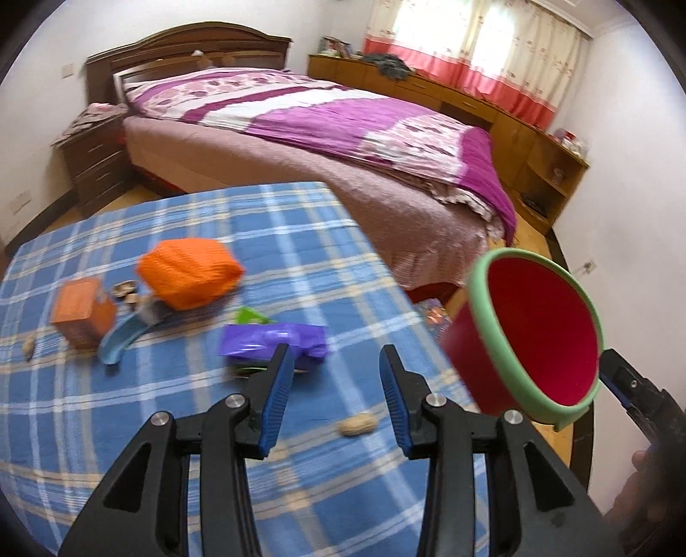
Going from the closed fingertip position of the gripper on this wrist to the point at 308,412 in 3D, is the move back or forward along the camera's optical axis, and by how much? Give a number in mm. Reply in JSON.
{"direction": "forward", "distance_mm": 41}

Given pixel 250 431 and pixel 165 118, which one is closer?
pixel 250 431

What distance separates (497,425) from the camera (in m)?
0.065

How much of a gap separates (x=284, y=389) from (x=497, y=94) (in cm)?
343.6

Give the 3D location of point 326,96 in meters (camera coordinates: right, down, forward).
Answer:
(-0.078, -1.117, 1.287)

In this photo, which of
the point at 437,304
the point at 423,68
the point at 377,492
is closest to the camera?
the point at 377,492

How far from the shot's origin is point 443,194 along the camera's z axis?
622 mm

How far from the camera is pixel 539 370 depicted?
13.53 inches

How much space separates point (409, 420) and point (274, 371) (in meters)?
0.052

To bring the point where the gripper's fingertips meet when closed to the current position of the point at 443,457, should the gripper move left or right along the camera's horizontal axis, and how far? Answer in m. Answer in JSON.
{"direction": "right", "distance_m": 0.027}

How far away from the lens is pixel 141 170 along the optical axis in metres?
1.103

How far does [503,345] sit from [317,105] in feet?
4.279

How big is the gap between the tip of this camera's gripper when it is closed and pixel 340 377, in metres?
0.074

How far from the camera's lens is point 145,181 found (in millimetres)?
1191

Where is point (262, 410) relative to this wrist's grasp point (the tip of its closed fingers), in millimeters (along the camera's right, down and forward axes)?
(-24, 5, -57)

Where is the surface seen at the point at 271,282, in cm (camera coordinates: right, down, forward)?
(-6.5, -0.1, 24.5)

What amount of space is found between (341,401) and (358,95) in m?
1.940

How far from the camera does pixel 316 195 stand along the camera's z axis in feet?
1.210

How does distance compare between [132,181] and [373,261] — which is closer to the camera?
[373,261]

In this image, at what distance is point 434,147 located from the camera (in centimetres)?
84.7

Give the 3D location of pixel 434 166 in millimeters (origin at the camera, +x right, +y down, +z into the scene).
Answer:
(254, -314, 623)

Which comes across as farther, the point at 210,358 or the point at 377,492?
the point at 210,358

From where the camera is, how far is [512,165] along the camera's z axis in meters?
2.079

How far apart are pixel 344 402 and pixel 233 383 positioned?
0.274ft

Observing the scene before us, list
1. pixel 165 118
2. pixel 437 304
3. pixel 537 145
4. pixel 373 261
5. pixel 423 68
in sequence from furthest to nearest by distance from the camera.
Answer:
pixel 423 68 > pixel 537 145 > pixel 165 118 > pixel 437 304 > pixel 373 261

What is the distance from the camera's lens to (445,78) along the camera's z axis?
217.0 centimetres

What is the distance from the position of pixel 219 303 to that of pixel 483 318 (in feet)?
0.809
